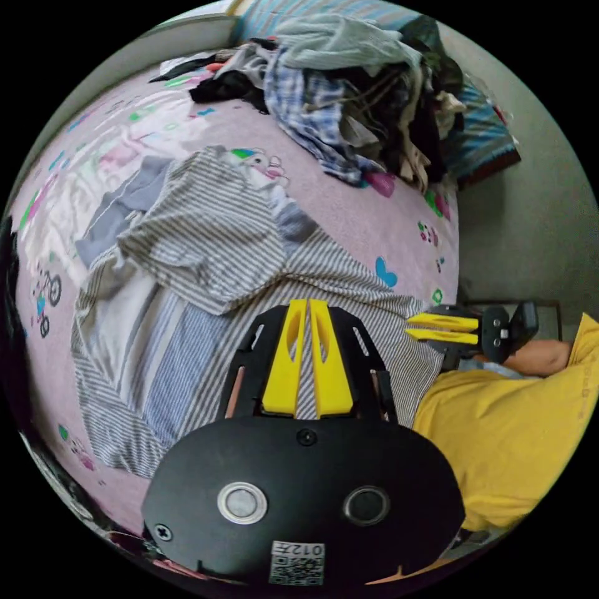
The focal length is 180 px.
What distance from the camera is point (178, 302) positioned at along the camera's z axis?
0.708ft

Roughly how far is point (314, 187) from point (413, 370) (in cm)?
50.1

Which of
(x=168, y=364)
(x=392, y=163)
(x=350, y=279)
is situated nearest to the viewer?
(x=168, y=364)

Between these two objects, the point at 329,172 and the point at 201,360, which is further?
the point at 329,172

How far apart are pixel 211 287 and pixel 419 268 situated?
541 mm

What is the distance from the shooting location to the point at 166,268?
21.0 centimetres

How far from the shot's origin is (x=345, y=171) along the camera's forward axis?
35.4cm

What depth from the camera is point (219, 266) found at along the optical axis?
0.241m

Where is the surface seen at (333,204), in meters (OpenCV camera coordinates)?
(0.068, -0.215, 0.339)

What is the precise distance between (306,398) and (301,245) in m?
0.263

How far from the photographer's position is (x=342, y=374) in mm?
74

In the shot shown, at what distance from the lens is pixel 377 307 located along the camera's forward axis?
350 millimetres

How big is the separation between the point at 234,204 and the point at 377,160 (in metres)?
0.464

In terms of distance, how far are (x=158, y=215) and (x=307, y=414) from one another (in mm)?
418

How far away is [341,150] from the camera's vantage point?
1.079 feet

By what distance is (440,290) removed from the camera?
1.610ft

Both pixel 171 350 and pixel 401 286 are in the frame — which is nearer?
pixel 171 350

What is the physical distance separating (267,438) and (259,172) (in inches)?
15.57

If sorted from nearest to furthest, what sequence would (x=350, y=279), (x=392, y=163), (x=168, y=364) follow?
(x=168, y=364), (x=350, y=279), (x=392, y=163)

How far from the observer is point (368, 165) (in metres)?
0.363

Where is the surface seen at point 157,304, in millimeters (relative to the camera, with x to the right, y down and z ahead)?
(-212, -1, 205)

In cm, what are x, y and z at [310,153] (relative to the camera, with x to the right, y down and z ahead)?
(2.1, -37.6, 34.0)
